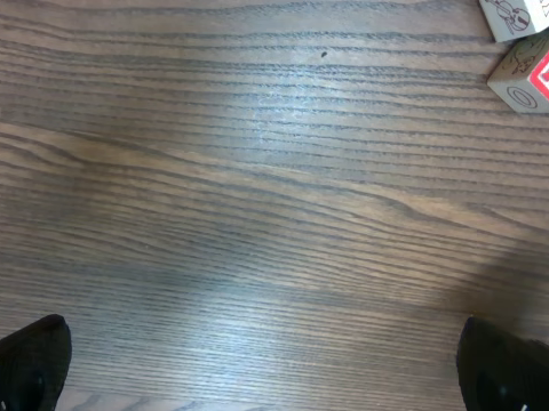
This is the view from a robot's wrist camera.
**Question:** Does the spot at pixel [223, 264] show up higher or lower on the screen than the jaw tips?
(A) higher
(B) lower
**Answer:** A

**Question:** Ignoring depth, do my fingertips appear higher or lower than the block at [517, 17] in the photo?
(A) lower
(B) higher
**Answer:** A

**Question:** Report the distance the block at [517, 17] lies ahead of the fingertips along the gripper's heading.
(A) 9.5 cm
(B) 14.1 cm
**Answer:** B

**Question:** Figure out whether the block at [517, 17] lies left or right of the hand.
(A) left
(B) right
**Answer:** B

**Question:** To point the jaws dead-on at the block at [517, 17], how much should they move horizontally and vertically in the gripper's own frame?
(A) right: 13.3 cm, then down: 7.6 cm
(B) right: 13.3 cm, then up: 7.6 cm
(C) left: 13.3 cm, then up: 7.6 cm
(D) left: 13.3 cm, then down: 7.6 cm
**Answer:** B

